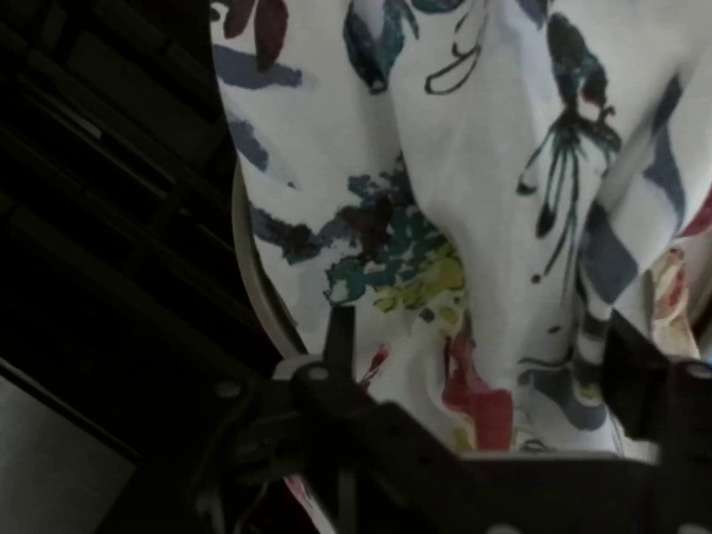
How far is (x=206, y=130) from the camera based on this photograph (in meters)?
0.30

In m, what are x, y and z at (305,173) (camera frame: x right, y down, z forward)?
(-0.014, -0.027, 0.158)

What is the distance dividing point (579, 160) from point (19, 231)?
0.34 metres

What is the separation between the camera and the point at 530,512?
0.07 meters

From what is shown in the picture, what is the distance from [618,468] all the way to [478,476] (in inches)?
1.13

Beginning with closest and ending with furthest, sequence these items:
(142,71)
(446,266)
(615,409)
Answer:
1. (615,409)
2. (446,266)
3. (142,71)

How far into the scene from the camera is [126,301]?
34.6cm

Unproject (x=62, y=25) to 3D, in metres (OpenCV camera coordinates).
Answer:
(-0.157, -0.130, 0.297)

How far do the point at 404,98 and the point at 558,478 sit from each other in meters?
0.09

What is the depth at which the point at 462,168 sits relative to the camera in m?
0.14

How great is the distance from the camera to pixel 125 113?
12.14 inches

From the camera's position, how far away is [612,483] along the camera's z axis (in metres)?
0.09

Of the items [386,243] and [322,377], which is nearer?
[322,377]

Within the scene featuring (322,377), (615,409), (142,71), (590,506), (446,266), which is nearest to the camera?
(590,506)

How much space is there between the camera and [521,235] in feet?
0.44

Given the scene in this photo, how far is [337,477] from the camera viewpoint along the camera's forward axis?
10.4 centimetres

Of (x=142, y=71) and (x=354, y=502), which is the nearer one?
(x=354, y=502)

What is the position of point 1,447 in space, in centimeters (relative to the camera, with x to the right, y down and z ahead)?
(-16.4, 8.4, 25.7)

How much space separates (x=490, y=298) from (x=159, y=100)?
9.37 inches

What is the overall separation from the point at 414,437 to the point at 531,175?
7.0cm

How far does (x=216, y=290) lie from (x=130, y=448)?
100 mm

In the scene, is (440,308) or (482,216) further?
(440,308)

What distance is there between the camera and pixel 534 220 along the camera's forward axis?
13.2 centimetres
